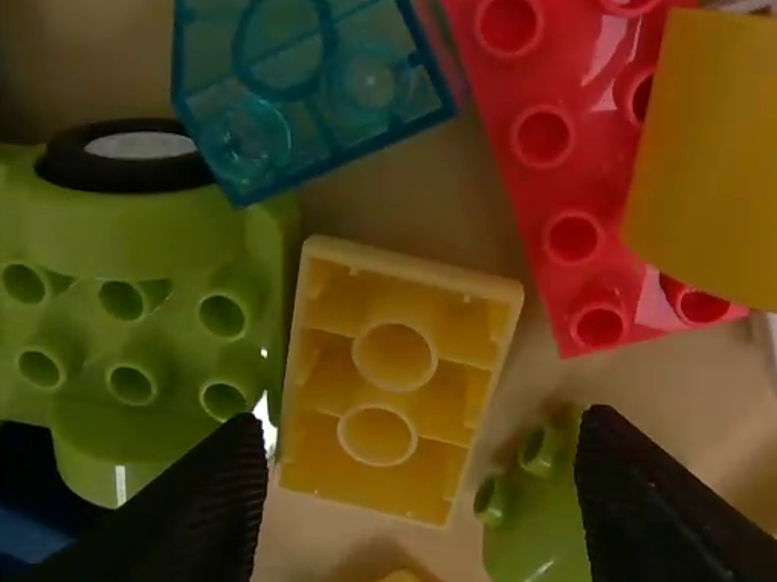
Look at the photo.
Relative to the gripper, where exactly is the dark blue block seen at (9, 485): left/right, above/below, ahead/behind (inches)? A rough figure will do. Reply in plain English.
To get to the dark blue block seen at (9, 485): 3 in to the left, 0 in down and 0 in back.
